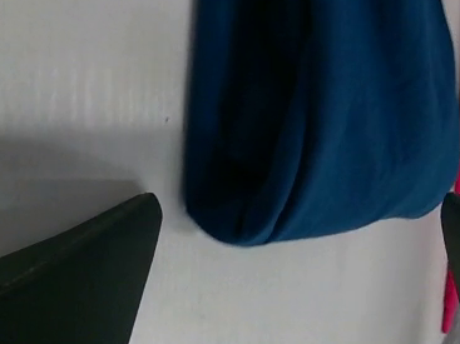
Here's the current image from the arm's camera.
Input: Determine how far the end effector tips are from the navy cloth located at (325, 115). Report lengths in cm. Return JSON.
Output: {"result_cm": 3.2}
